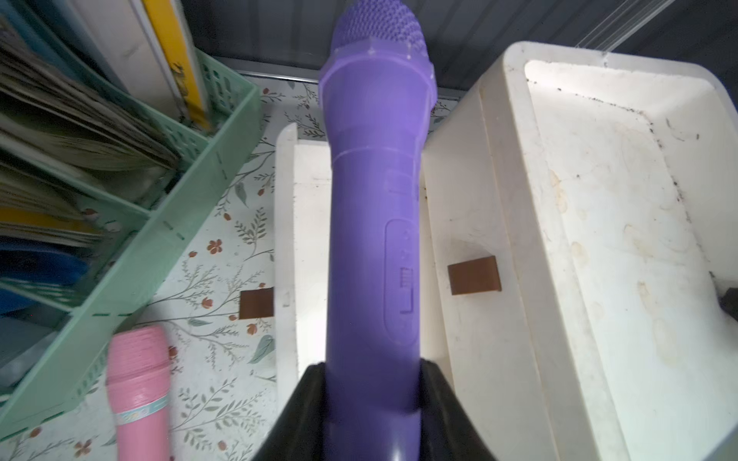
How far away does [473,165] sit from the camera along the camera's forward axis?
0.170 metres

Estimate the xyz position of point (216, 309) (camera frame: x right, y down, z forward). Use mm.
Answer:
(-170, 84, 290)

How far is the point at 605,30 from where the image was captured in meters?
0.458

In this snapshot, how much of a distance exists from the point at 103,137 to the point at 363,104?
0.879 ft

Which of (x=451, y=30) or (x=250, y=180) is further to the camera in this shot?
(x=451, y=30)

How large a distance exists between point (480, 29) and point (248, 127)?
1.327 feet

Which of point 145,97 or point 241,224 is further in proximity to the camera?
point 241,224

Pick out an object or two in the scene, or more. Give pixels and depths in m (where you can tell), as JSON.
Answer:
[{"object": "drawer", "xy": [285, 223], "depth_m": 0.193}, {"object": "purple microphone", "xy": [375, 200]}]

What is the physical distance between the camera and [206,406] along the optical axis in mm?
266

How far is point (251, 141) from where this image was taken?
331 mm

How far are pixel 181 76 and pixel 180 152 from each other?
0.245 feet

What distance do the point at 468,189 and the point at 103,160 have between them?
313mm

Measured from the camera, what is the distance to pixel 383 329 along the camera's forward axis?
7.2cm

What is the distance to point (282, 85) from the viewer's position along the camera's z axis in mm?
394

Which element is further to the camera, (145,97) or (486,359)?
(145,97)

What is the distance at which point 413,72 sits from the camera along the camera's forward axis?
0.086 meters

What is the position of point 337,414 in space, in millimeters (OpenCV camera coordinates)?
(-8, 47, 70)

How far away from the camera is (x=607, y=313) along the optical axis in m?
0.157
